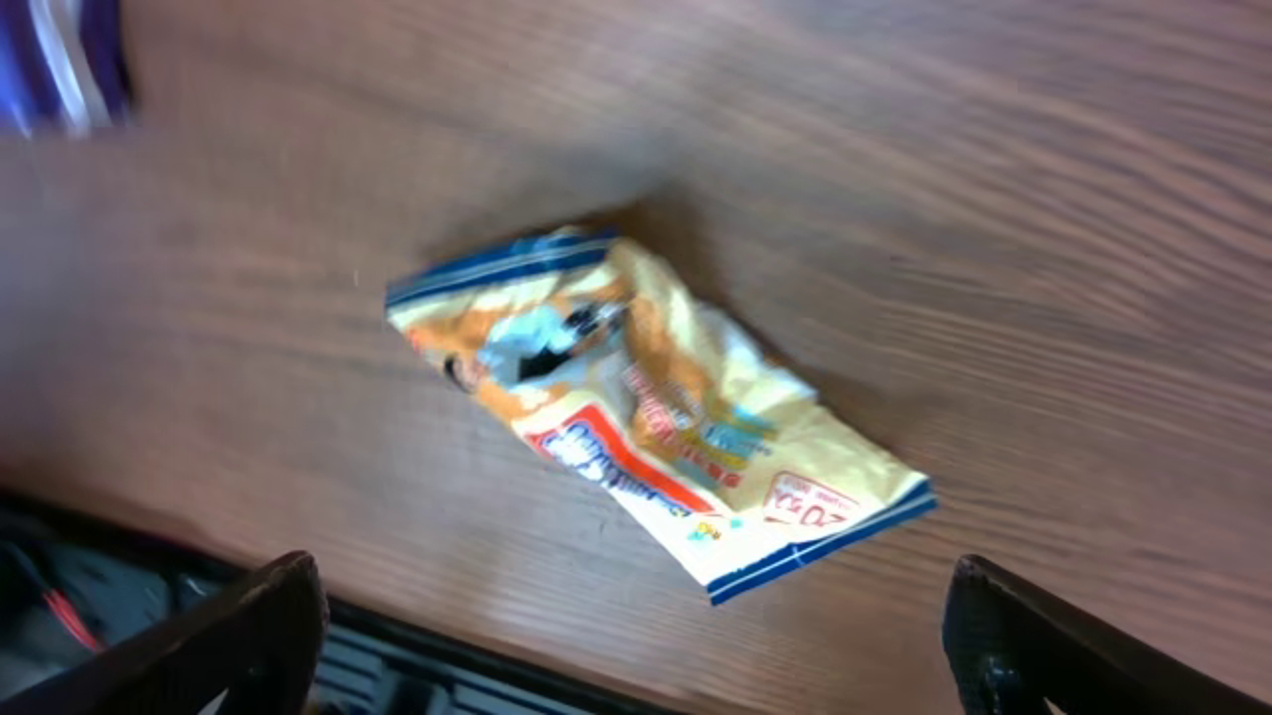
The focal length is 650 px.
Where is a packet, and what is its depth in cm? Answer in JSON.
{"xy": [559, 320], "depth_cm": 24.3}
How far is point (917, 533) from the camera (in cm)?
31.7
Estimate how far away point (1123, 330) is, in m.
0.268
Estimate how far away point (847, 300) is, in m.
0.280
